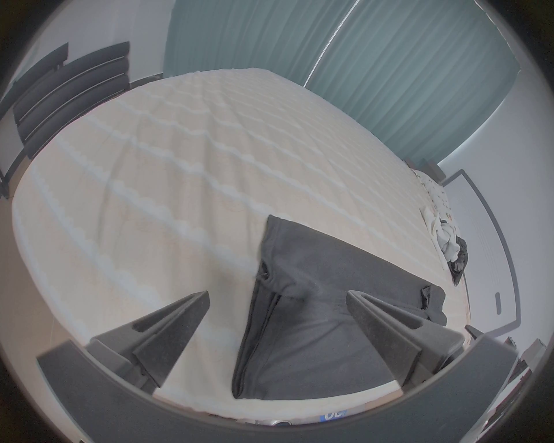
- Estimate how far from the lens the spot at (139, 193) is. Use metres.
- Somewhere near 0.138 m.
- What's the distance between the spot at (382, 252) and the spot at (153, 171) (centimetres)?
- About 42.1 cm, straight-line.
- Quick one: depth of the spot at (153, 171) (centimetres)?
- Roughly 15.7 cm from the viewpoint.
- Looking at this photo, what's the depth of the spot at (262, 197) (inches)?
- Maybe 8.2 in.
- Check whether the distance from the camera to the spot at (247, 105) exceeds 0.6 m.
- no
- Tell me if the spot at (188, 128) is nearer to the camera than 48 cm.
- yes
